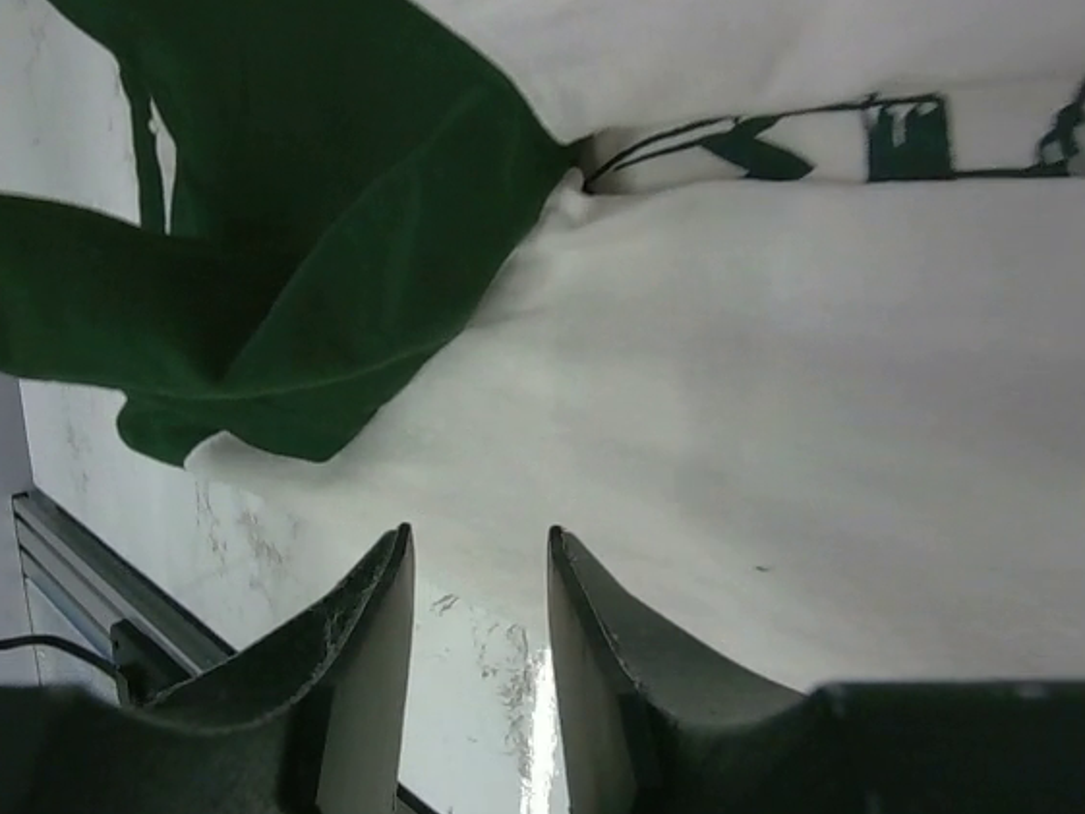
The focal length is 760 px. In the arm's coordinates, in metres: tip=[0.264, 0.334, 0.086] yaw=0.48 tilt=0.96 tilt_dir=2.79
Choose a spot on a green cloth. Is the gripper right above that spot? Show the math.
Green cloth: at (271, 111)
Going straight down, the gripper lands at: (663, 480)
Error right in the image ~ -0.145 m
Error up in the image ~ 0.108 m
Image right, in the arm's axes = (cos(yaw), sin(yaw)) = (cos(0.48), sin(0.48)) = (0.887, 0.462)
Image up, in the arm's axes = (-sin(yaw), cos(yaw)) = (-0.462, 0.887)
Move = error right * image right + error up * image up = -0.145 * (0.887, 0.462) + 0.108 * (-0.462, 0.887) = (-0.179, 0.029) m
New position = tip + move = (0.264, 0.334) + (-0.179, 0.029) = (0.085, 0.363) m
Distance to move = sqrt((-0.179)**2 + 0.029**2) = 0.181 m
Lined up (within 0.02 m)? 0.181 >= 0.02, so no
